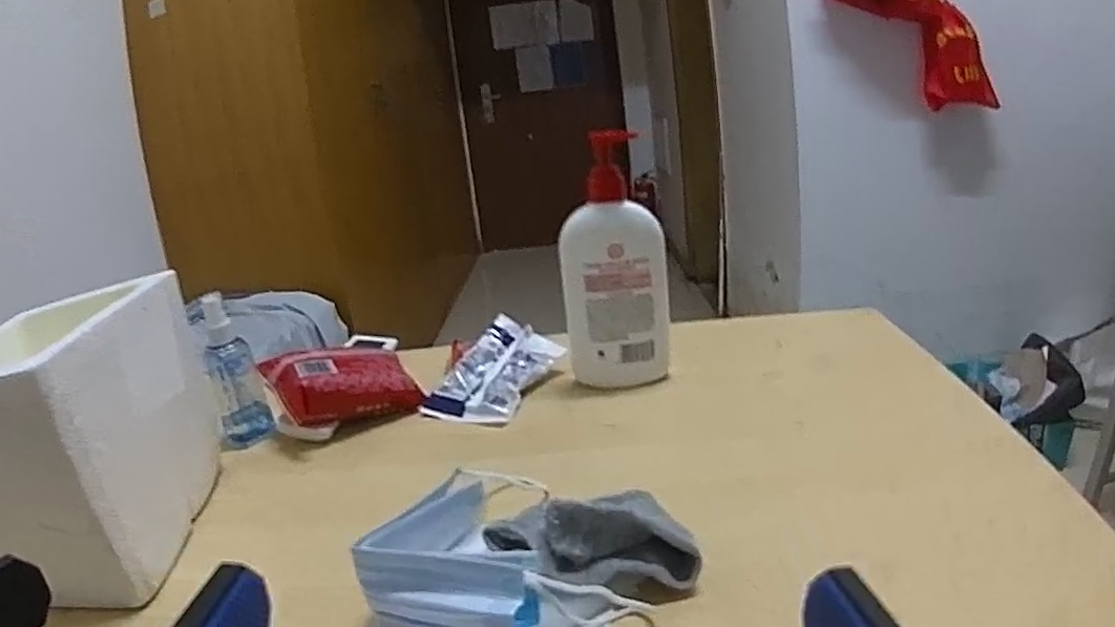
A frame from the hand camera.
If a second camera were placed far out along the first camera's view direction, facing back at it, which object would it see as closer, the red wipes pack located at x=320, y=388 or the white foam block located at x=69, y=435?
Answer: The red wipes pack.
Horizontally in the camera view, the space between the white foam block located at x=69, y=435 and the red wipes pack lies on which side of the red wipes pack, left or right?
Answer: Left.
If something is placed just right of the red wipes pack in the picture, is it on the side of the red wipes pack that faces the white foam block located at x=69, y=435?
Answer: No.
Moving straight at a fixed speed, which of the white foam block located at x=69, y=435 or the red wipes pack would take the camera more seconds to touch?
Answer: The red wipes pack.
